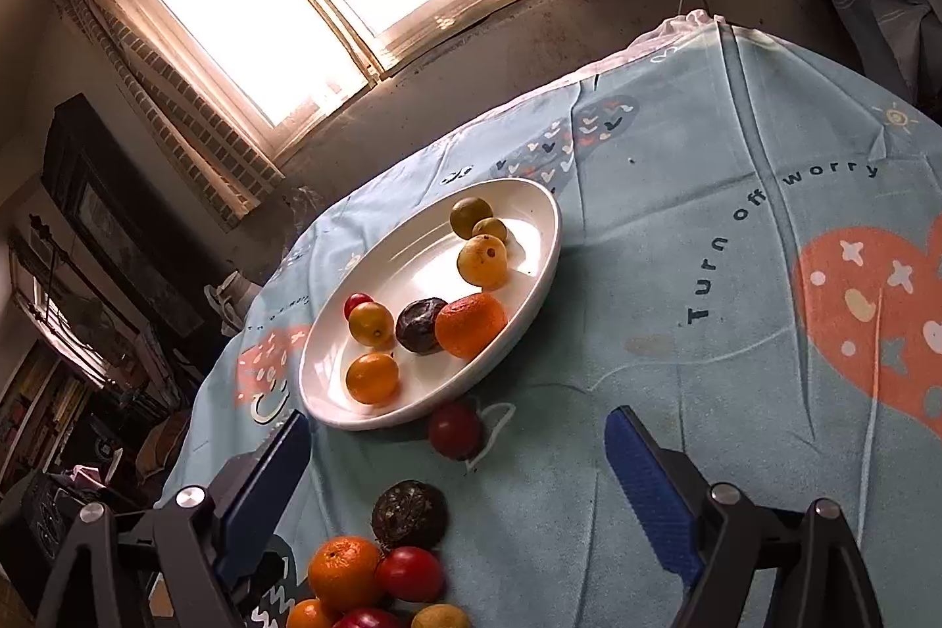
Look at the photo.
What's the camera depth reading for the red plum at [455, 430]? Round it.
Answer:
8in
